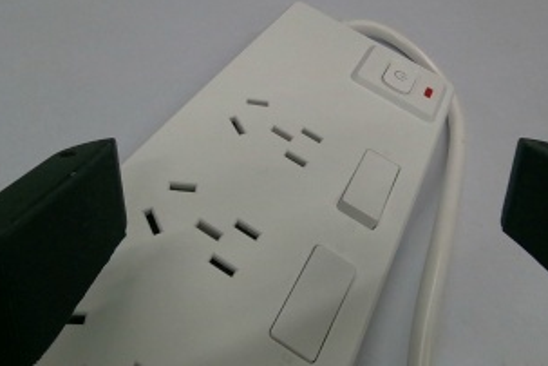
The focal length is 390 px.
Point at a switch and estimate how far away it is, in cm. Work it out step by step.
Position in the image: (362, 200)
Opposite edges: (352, 180), (387, 197)
Size in the image = √((387 - 352)² + (197 - 180)²) = 39 px
Real size ≈ 1.4 cm
Depth = focal length × real size / size in the image = 390 × 1.4 / 39 = 14.0 cm
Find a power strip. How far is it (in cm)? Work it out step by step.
Position in the image: (272, 180)
Opposite edges: (126, 164), (385, 275)
Size in the image = √((385 - 126)² + (275 - 164)²) = 282 px
Real size ≈ 8.6 cm
Depth = focal length × real size / size in the image = 390 × 8.6 / 282 = 11.9 cm
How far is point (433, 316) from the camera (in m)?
0.132
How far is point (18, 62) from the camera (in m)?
0.161
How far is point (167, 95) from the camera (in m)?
0.170
